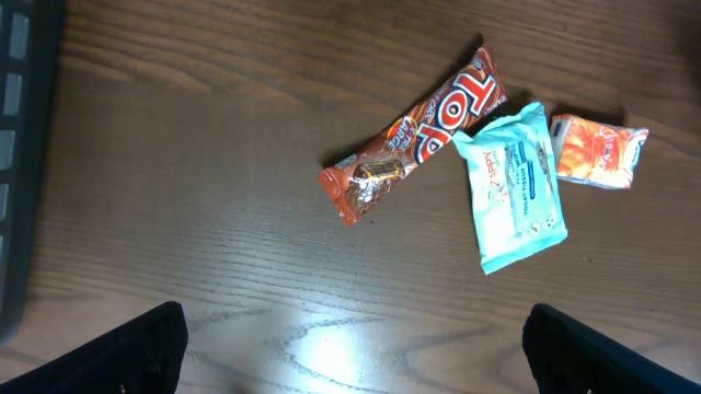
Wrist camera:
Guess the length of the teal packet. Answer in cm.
12 cm
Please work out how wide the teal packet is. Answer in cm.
7 cm
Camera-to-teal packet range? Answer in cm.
28 cm
